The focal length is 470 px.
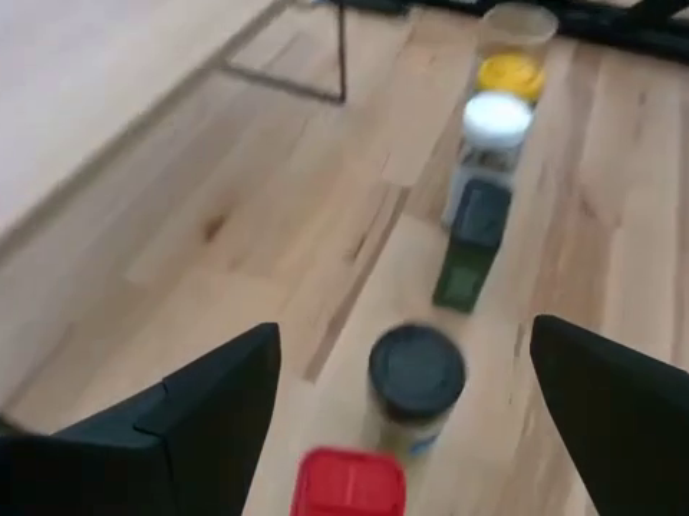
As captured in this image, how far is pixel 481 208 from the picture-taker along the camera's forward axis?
0.296m

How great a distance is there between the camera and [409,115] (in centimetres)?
48.3

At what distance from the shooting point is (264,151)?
451 mm

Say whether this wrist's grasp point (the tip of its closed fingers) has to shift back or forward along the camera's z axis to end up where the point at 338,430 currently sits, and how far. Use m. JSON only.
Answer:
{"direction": "forward", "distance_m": 0.188}

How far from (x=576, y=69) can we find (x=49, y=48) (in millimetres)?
522

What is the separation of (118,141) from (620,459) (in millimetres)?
250

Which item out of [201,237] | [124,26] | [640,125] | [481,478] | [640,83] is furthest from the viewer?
[640,83]

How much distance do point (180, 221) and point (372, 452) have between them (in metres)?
0.245

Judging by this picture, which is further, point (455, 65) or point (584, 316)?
point (455, 65)

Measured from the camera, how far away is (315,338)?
334mm

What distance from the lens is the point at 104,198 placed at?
1.359 feet

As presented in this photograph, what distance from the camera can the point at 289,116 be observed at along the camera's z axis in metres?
0.481

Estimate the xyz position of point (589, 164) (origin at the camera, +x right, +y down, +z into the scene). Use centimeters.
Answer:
(23.7, -9.1, 44.1)

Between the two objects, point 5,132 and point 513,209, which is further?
point 513,209

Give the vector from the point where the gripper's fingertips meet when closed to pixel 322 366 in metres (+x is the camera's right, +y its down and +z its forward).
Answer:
(-0.029, 0.055, 0.214)

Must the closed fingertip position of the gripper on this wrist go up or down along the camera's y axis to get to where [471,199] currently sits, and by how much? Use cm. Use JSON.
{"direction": "up", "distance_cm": 5.8}

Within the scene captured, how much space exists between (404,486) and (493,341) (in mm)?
157

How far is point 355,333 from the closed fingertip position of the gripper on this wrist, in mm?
230

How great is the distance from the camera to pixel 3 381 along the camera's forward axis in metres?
0.317

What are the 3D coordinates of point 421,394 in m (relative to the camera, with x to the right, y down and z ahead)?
(0.034, 0.060, 0.203)

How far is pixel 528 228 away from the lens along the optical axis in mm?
394

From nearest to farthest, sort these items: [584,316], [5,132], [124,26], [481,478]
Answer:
[5,132] → [481,478] → [124,26] → [584,316]

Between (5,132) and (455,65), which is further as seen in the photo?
(455,65)

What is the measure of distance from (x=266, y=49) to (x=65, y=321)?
0.379 m

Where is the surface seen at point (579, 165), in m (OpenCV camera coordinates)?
(0.226, -0.089, 0.439)

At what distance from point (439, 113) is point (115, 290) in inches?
13.76

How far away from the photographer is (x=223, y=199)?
0.413 m
